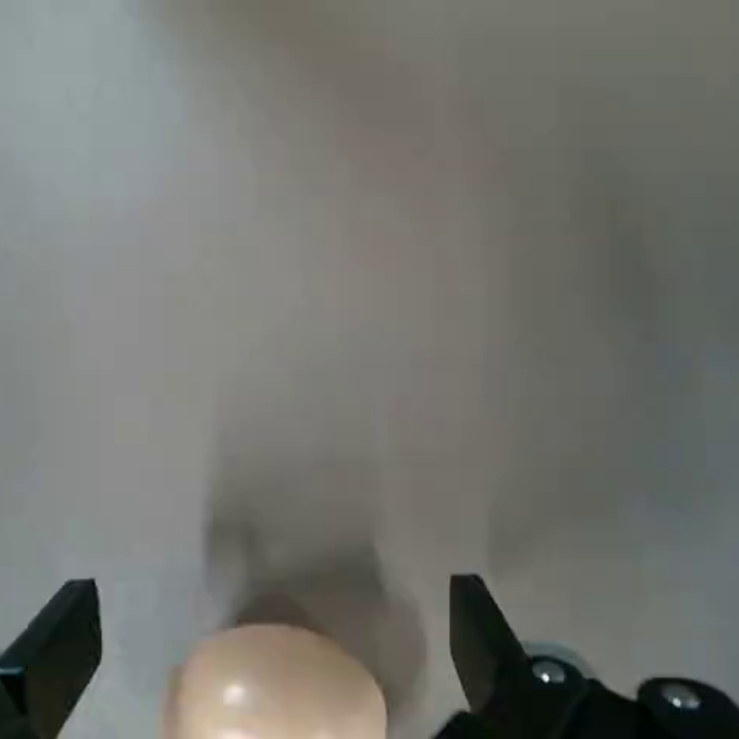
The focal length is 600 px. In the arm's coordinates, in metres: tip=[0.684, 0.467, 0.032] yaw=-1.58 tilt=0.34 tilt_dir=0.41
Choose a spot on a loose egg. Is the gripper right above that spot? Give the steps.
Loose egg: at (271, 684)
Going straight down, the gripper lands at: (293, 571)
Offset right in the image ≈ -0.001 m
Offset up in the image ≈ -0.022 m
Image right, in the arm's axes = (cos(yaw), sin(yaw)) = (cos(-1.58), sin(-1.58)) = (-0.009, -1.000)
Image up, in the arm's axes = (-sin(yaw), cos(yaw)) = (1.000, -0.009)
Move = offset right · image right + offset up · image up = -0.001 · (-0.009, -1.000) + (-0.022) · (1.000, -0.009) = (-0.022, 0.001) m
Target = tip + move = (0.684, 0.467) + (-0.022, 0.001) = (0.662, 0.468) m
Distance to move = √((-0.022)² + 0.001²) = 0.022 m
Lined up (within 0.02 m)? 0.022 ≥ 0.02, so no
